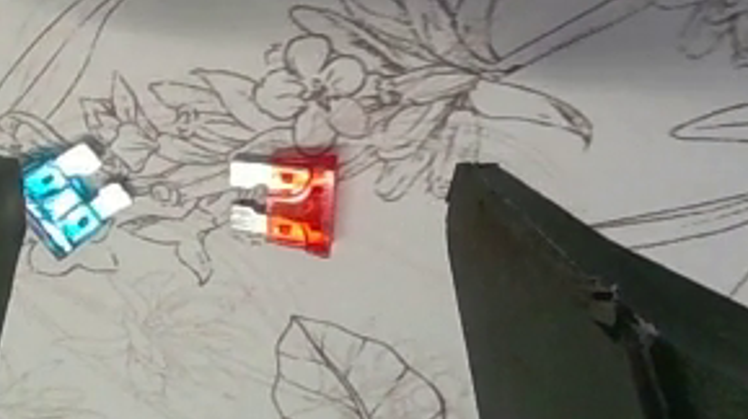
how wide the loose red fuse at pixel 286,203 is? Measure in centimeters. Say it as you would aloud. two centimetres
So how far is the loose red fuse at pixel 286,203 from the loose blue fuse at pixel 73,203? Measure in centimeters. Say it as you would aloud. four centimetres
